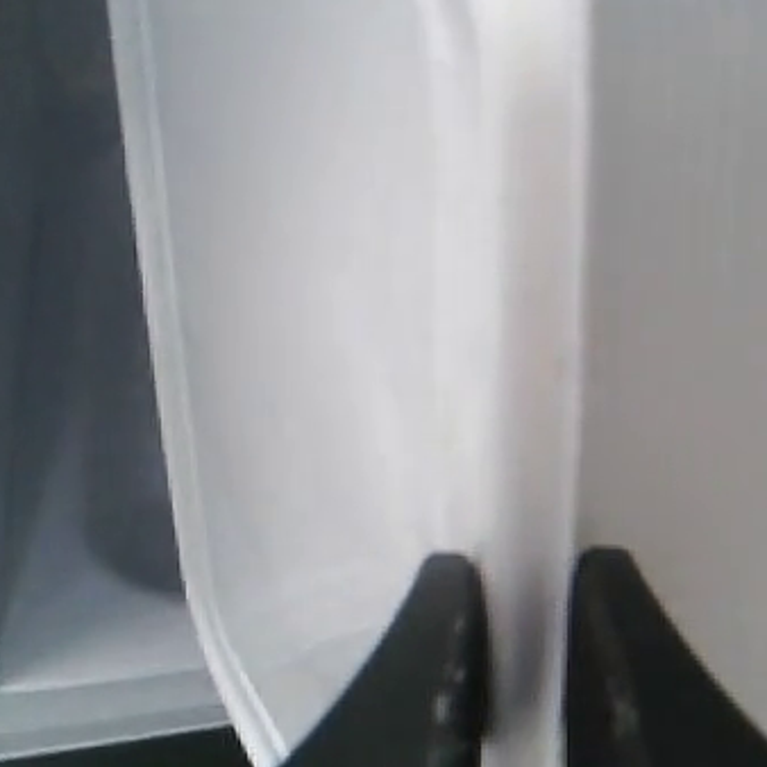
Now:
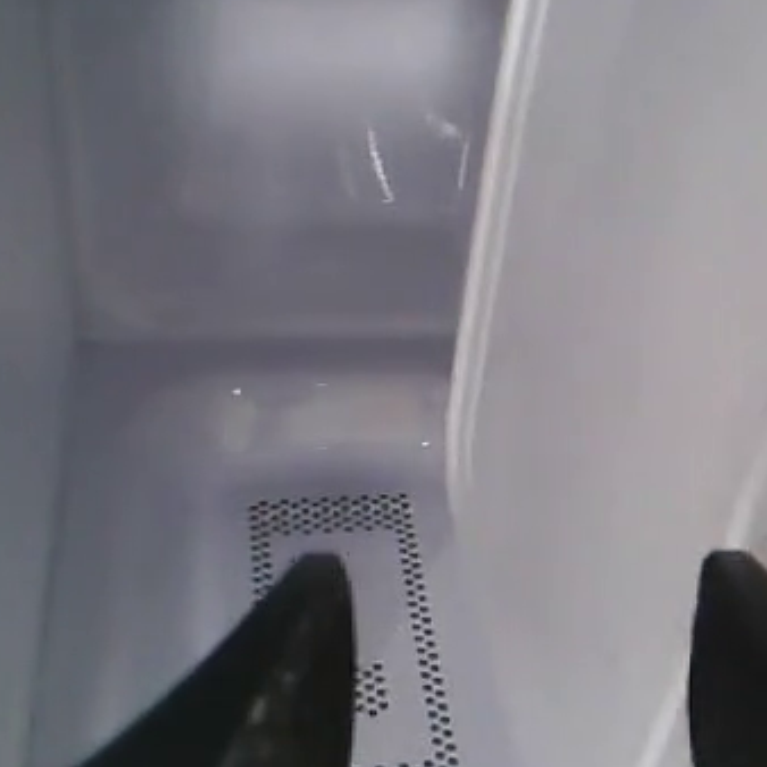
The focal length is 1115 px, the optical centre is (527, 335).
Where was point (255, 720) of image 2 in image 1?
on the gripper
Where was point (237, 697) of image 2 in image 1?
on the gripper
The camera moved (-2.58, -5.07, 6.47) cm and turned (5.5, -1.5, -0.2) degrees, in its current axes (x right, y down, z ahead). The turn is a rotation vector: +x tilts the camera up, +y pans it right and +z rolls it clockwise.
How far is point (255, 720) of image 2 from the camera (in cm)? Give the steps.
Match in image 1: it moves with the camera, so can't triangulate
Estimated depth ~ 8.3 cm
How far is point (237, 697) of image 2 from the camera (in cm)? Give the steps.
Match in image 1: it moves with the camera, so can't triangulate
Estimated depth ~ 8.6 cm
